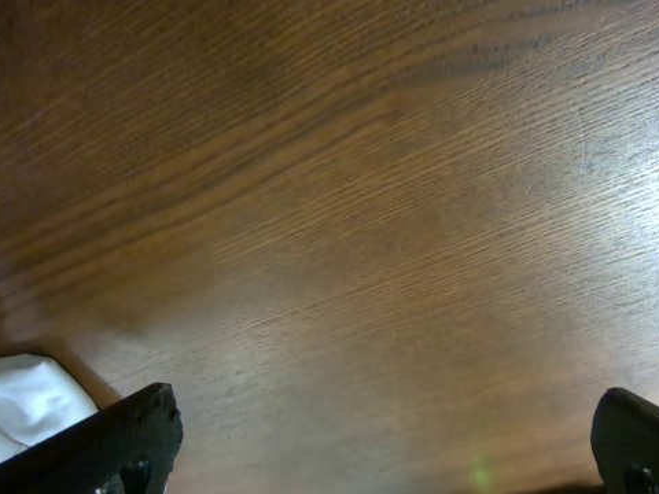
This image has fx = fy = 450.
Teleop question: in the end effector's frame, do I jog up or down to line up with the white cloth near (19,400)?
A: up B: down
B
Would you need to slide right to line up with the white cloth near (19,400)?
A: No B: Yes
A
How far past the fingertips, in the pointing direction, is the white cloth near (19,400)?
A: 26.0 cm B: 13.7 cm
B
